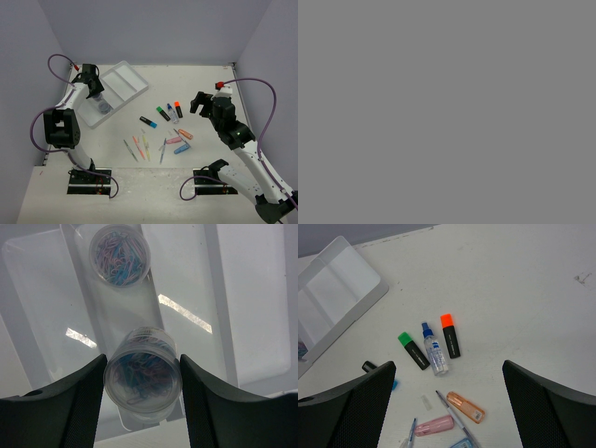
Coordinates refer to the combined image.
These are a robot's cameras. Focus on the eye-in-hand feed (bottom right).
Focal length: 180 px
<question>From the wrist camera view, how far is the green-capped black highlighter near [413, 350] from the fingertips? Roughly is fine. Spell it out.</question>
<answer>twenty-nine centimetres</answer>
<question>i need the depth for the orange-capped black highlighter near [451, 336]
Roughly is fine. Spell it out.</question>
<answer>forty-one centimetres</answer>
